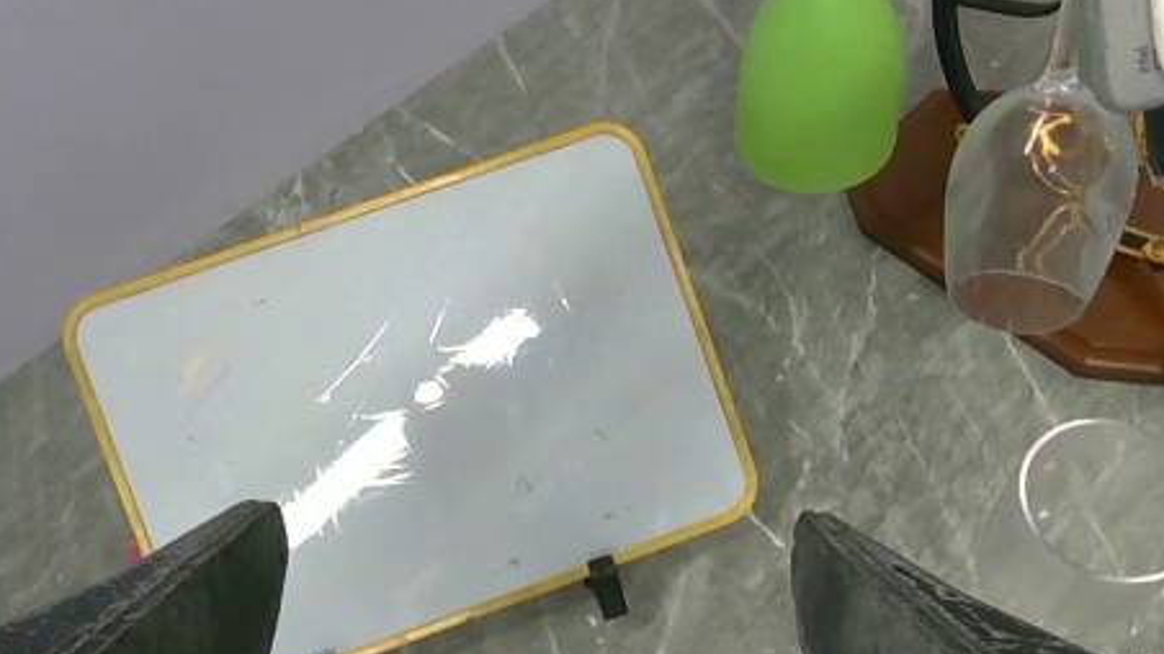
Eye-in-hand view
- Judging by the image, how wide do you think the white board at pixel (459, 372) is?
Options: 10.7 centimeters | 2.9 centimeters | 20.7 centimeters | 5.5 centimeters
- 20.7 centimeters
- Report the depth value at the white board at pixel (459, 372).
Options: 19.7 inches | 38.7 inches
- 19.7 inches
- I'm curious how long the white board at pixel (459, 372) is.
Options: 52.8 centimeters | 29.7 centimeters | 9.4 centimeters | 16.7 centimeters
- 29.7 centimeters
